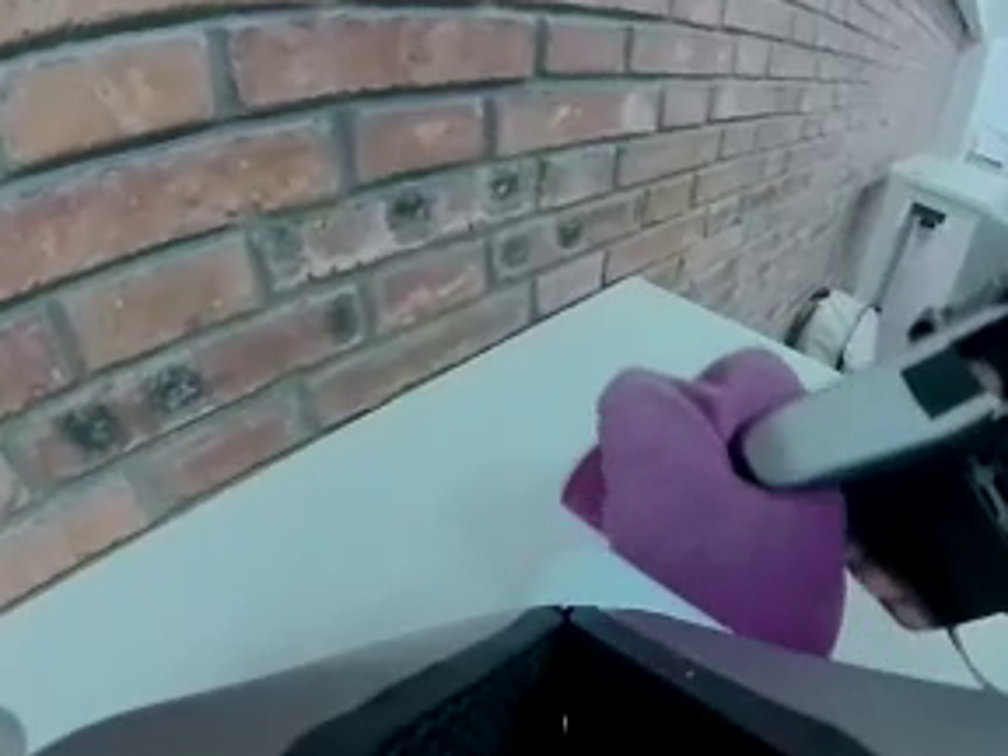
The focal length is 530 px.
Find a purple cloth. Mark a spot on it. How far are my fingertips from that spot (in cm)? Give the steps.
Where the fingertips would meet: pixel (590, 599), depth ≈ 11.0 cm
Purple cloth: pixel (750, 558), depth ≈ 14.4 cm
Ahead = object depth - fingertip depth = 14.4 - 11.0 = 3.4 cm
Right of the fingertips ≈ 5.0 cm
Down from the fingertips ≈ 0.6 cm
Straight-line distance = √(ahead² + right² + down²) = √(3.4² + 5.0² + 0.6²) = 6.1 cm
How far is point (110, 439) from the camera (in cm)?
26.4
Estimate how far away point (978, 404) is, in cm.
13.0
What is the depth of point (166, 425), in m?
0.29
